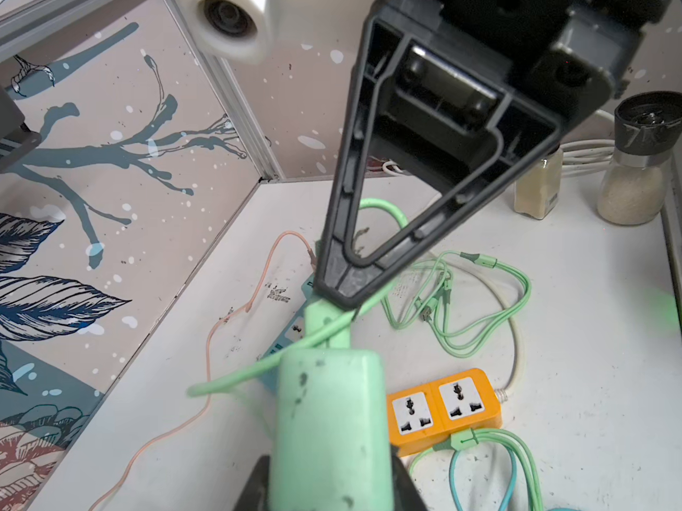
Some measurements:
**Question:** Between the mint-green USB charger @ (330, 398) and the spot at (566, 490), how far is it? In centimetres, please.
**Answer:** It's about 33.3 centimetres.

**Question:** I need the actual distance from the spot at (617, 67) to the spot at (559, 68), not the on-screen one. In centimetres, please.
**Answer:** ~1.2 centimetres

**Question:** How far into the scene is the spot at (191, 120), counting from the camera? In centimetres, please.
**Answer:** That's 71.7 centimetres.

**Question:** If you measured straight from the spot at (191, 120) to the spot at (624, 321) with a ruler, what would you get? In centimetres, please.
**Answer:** They're about 76.2 centimetres apart.

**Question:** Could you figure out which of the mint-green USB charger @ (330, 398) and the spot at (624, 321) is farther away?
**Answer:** The spot at (624, 321), by depth.

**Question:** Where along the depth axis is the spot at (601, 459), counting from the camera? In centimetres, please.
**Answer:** Roughly 30.4 centimetres.

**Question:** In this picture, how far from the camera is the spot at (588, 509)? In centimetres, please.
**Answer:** Estimated at 28.5 centimetres.

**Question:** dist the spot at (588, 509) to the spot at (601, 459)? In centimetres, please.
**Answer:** Estimated: 4.1 centimetres.

